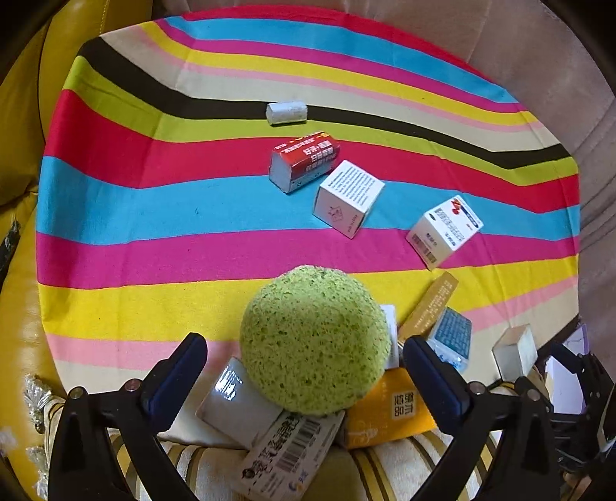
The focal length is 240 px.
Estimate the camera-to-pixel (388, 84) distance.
13.1 inches

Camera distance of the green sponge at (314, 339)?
4.4 inches

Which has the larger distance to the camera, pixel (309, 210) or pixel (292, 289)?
pixel (309, 210)

